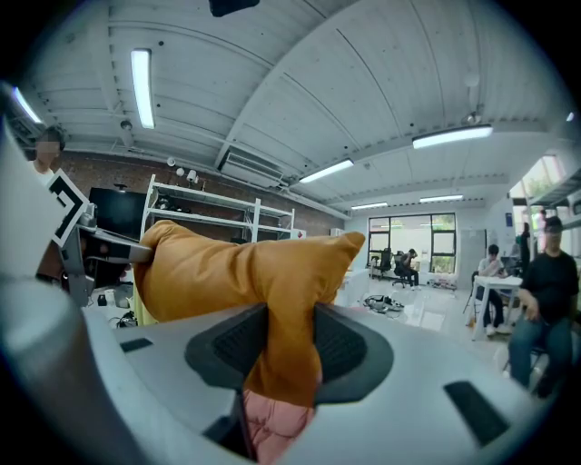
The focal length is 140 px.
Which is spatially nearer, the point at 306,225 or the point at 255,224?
the point at 255,224

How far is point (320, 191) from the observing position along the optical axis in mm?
4317

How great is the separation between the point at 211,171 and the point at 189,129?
114.4 cm

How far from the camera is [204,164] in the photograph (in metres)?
2.479

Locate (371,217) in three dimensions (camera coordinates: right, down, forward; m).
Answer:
(3.122, -0.723, 4.878)

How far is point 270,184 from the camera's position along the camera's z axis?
331.0 cm

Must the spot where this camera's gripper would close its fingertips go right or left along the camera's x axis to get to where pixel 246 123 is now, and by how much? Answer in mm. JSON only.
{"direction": "left", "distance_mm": 691}

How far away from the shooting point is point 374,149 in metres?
1.931

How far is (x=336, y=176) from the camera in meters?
3.279

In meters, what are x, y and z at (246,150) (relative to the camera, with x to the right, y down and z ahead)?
(-0.831, -1.592, 2.246)

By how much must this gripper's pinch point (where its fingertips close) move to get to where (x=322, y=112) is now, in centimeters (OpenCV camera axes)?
(43.6, -174.8, 137.5)

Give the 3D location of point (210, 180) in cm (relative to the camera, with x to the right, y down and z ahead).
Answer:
(-181.5, -125.1, 269.9)

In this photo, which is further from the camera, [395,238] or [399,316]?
[395,238]

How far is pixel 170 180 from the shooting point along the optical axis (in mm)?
2172

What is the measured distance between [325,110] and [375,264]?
16.999ft

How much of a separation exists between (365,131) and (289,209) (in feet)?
9.459

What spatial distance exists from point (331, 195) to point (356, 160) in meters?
2.386

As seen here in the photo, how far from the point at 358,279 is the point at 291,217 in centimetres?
223.7

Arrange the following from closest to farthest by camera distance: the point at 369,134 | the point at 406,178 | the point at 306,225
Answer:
the point at 369,134
the point at 406,178
the point at 306,225

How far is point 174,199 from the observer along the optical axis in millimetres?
2228

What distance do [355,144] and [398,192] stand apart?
88.03 inches

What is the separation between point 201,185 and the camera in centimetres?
219.0

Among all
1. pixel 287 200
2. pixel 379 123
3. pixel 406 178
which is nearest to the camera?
pixel 379 123

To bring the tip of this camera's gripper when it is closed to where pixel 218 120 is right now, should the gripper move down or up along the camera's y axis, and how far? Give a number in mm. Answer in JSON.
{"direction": "up", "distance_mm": 1834}

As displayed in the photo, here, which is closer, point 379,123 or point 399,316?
point 379,123

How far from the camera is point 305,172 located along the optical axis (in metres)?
3.201

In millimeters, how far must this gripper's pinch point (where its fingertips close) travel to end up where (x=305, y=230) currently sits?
4534
